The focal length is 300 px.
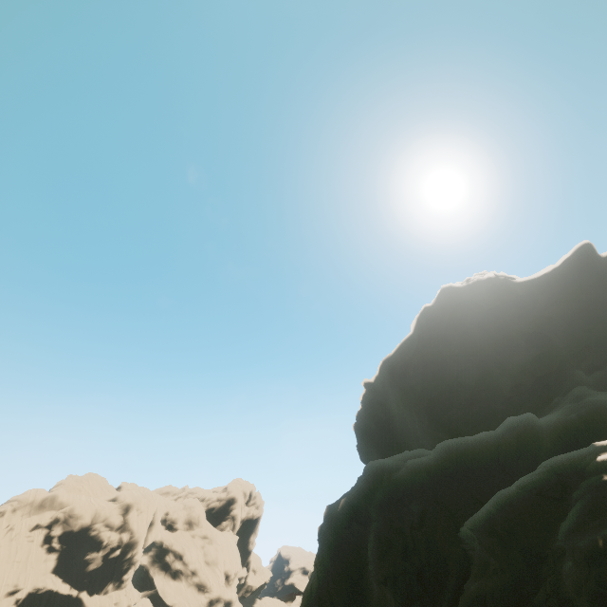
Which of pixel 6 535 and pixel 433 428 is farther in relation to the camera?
pixel 6 535

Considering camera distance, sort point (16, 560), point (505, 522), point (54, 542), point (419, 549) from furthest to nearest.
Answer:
point (54, 542), point (16, 560), point (419, 549), point (505, 522)

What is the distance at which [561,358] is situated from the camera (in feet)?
110

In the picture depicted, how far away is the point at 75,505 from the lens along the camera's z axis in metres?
70.3

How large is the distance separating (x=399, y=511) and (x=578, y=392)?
19163mm

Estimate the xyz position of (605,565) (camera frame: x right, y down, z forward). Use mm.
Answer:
(9961, 8647, 10008)

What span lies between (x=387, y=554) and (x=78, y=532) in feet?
263

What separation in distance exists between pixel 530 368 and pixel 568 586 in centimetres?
2860

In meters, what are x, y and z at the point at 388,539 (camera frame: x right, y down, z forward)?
(5.63, 15.64, 20.14)

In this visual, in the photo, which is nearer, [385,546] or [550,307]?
[385,546]

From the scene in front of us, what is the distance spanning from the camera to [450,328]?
1551 inches

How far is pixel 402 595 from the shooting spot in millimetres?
18219

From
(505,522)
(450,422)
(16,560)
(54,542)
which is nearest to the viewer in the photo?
(505,522)

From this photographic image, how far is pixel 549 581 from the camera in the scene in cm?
1254

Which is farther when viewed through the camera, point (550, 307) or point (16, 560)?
point (16, 560)

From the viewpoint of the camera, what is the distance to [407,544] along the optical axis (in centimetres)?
1966

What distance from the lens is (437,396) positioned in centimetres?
3681

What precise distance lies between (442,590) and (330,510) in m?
9.86

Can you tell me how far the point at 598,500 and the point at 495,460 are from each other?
11.0 meters

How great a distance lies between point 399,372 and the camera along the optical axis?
142 ft

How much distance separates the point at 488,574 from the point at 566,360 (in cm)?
2611

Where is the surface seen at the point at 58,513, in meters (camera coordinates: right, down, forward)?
(-55.03, 47.16, 68.12)

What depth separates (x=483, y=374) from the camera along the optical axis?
35.7 metres
